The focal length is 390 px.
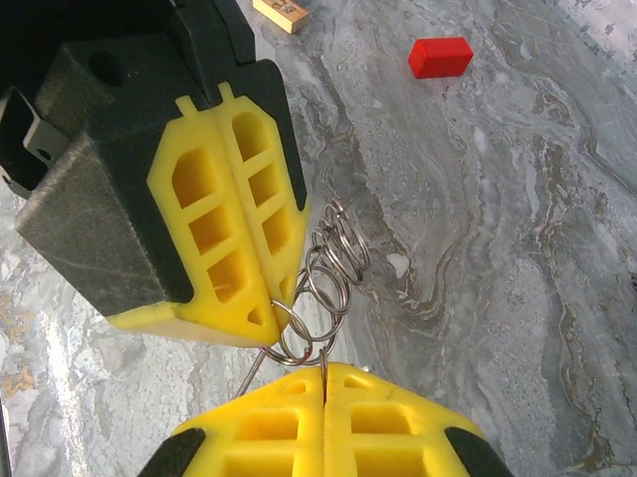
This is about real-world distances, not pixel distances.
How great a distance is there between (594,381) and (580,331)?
4.0 centimetres

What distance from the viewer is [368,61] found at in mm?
433

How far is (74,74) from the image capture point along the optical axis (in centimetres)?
6.2

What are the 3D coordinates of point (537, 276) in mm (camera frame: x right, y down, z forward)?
(194, 34, 343)

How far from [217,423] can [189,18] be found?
75mm

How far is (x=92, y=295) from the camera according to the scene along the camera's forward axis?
91 millimetres

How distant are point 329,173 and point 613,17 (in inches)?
18.33

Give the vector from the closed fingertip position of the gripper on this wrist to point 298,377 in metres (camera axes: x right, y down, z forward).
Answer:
(-0.006, -0.005, -0.009)

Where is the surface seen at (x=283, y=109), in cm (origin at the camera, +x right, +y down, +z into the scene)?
(-0.9, -3.3, 9.8)

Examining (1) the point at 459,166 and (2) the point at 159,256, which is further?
(1) the point at 459,166

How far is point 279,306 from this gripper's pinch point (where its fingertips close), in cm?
2.2

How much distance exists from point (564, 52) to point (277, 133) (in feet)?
1.858

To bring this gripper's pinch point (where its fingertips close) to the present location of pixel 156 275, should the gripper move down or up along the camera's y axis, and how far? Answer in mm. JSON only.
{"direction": "up", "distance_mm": 29}

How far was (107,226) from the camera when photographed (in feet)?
0.228

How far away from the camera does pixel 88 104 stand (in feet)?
0.213

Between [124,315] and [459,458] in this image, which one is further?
[124,315]

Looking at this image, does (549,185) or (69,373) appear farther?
(549,185)

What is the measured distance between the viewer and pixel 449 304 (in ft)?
1.043

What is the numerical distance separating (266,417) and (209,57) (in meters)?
0.071

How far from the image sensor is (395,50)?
0.449m

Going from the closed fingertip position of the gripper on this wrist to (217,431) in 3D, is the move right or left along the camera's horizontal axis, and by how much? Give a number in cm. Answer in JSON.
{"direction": "left", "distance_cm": 1.8}

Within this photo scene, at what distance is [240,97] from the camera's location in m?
0.085

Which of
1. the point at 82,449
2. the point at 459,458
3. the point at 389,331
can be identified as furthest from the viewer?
the point at 389,331

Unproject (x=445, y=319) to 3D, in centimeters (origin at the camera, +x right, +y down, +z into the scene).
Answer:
(10.1, 6.5, 31.2)

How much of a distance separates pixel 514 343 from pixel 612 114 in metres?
0.337

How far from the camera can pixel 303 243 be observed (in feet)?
0.357

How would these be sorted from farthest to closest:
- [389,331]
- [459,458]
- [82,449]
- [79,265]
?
[389,331], [82,449], [79,265], [459,458]
